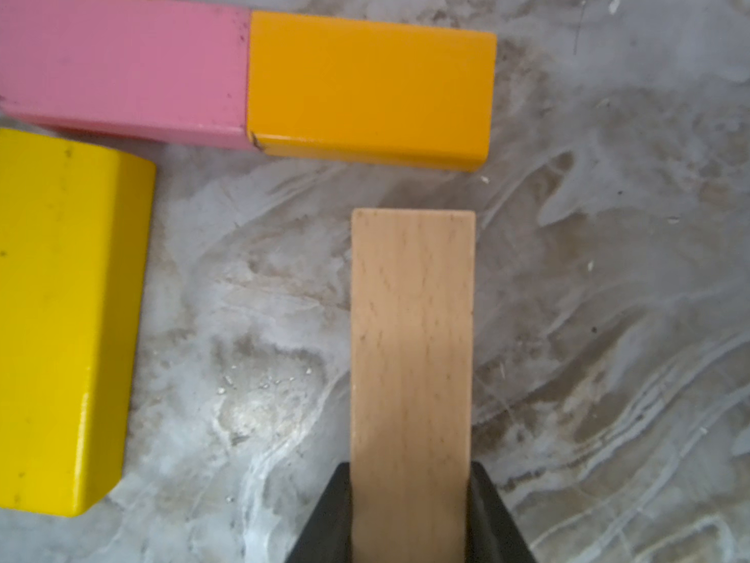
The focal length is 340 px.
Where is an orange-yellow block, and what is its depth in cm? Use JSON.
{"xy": [72, 192], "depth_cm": 8.4}
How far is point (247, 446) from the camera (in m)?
0.105
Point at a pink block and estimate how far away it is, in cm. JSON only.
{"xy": [127, 65], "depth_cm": 8.2}
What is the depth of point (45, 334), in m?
0.087
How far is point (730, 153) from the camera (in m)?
0.103
